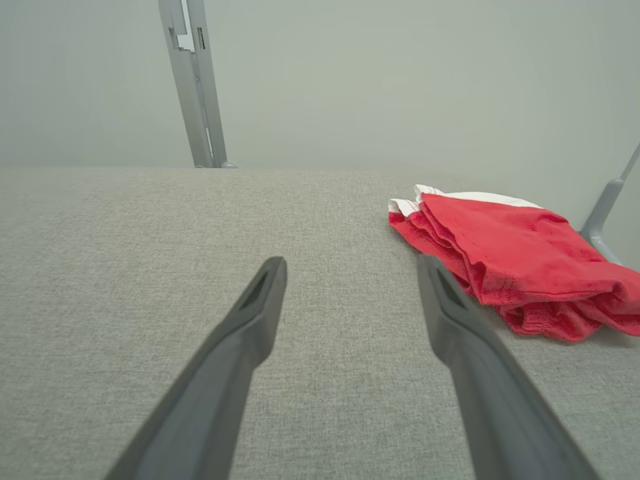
Need depth of pixel x=619, y=190 from the camera. (in cm) Number only. 74.5
From where the camera stands, is pixel x=10, y=189 or pixel x=284, y=381 closer? pixel x=284, y=381
From the camera's point of view, how much farther is pixel x=295, y=57 than pixel x=245, y=461? (in cm) Number only. 46.5
distance pixel x=487, y=79 and pixel x=284, y=381
(in cm) Number only. 69.4
Which sits closer to the camera, pixel x=487, y=79 or pixel x=592, y=343, in this frame? pixel x=592, y=343
